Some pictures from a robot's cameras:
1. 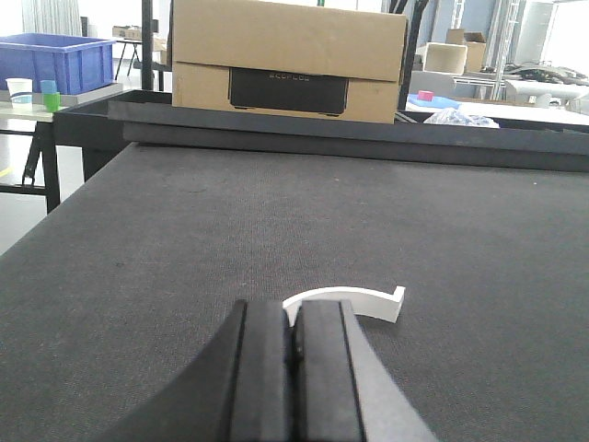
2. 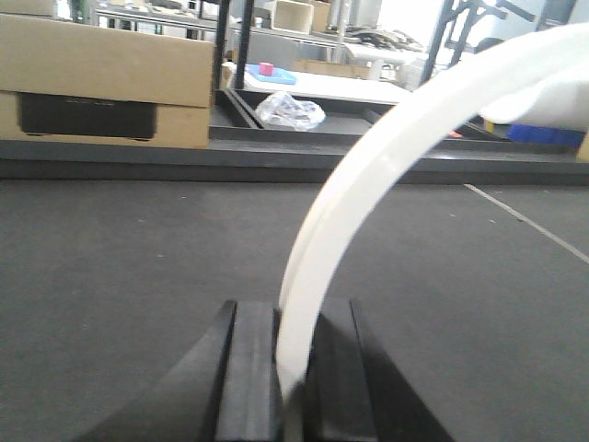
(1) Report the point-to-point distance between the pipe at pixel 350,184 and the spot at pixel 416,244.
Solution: 84.3 centimetres
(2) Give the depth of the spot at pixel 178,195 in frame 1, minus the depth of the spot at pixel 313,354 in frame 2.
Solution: 57.1 centimetres
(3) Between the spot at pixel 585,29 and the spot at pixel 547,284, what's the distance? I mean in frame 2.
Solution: 87.7 centimetres
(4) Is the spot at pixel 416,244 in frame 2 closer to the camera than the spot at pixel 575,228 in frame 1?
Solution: no
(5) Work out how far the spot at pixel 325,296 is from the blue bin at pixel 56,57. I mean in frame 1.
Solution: 133.8 centimetres
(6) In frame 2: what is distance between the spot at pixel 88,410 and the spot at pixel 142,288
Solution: 20.1 centimetres
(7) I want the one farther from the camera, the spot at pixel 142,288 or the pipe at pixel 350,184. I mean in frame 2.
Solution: the spot at pixel 142,288
